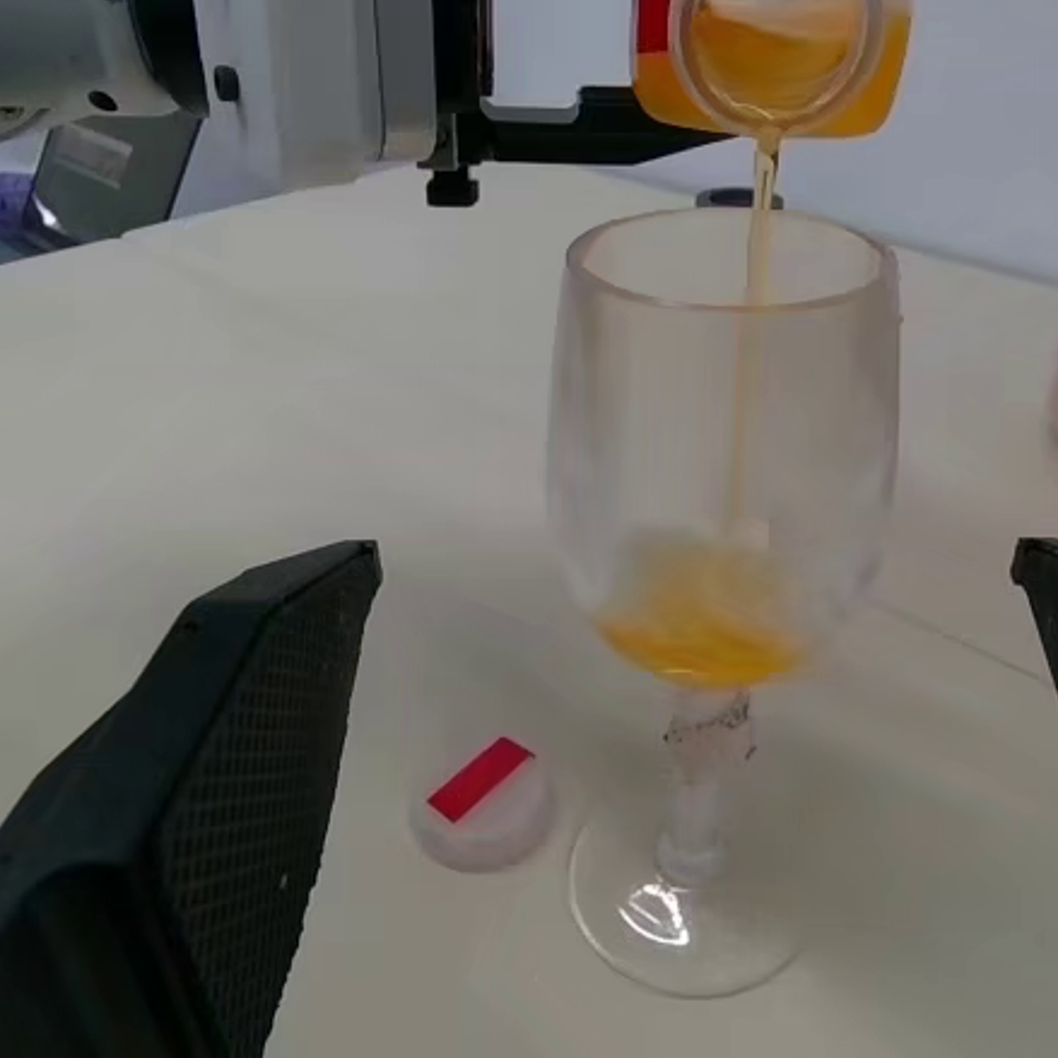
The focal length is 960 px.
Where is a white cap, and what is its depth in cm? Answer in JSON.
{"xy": [490, 801], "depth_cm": 25.4}
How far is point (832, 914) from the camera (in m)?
0.239
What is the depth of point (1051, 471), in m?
0.417
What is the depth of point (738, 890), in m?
0.245
